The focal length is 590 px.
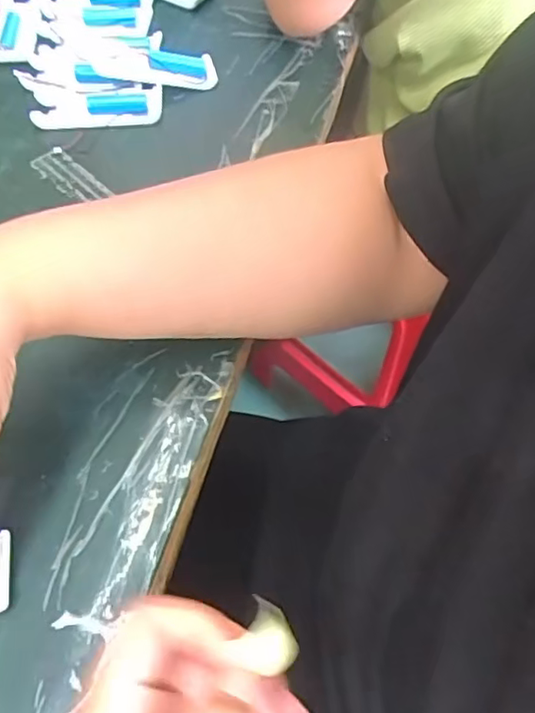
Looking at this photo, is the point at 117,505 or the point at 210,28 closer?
the point at 117,505

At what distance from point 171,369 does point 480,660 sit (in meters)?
0.230

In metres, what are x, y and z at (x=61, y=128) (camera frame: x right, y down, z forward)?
(-0.169, -0.187, 0.498)

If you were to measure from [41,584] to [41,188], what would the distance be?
0.999 ft

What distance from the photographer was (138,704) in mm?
195

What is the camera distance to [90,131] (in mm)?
497

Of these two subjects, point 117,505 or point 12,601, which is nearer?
point 12,601

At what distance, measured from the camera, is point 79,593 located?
0.298m

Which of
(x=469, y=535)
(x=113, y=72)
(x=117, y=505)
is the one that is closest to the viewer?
(x=469, y=535)

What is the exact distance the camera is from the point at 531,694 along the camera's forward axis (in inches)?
8.20

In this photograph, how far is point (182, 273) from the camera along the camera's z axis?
0.318 m

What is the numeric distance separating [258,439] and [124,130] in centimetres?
28.7

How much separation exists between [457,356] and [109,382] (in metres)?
0.204

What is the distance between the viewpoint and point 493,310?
27.9cm

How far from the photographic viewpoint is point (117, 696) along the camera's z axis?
194 millimetres

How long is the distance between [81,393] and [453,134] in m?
0.258

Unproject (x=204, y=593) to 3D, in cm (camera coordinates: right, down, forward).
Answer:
(-4.9, 18.2, 44.6)

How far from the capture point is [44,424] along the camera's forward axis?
34.9 centimetres

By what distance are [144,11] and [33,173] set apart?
0.242m

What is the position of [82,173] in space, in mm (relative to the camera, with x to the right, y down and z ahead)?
(-145, -143, 471)

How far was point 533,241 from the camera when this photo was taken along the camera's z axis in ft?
0.860

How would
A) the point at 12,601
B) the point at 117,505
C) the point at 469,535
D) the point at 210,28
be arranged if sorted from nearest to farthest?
1. the point at 469,535
2. the point at 12,601
3. the point at 117,505
4. the point at 210,28

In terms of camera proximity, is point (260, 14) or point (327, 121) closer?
point (327, 121)
